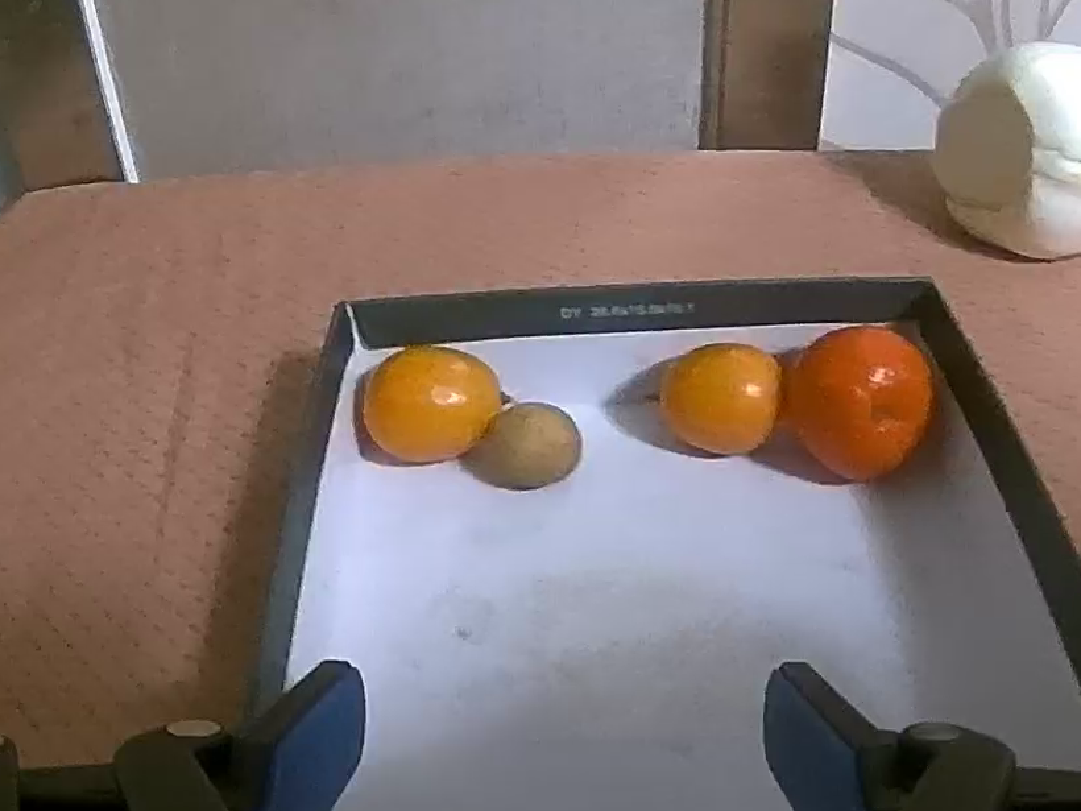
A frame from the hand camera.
If a pointer landed on the orange @ (x=857, y=390) when it was meant for the small brown fruit @ (x=535, y=443), which direction would correct it, left or right?
left
Quick one: tapping the small brown fruit @ (x=535, y=443) to move it farther from the orange @ (x=857, y=390). right or left side, as seen in the image?
right
